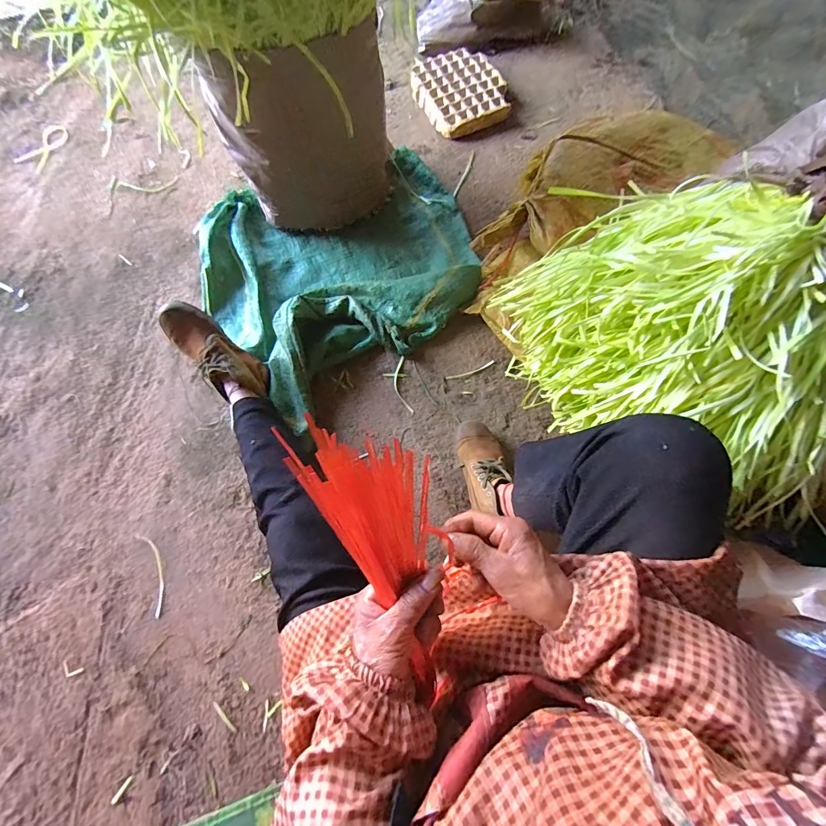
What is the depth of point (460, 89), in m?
1.04
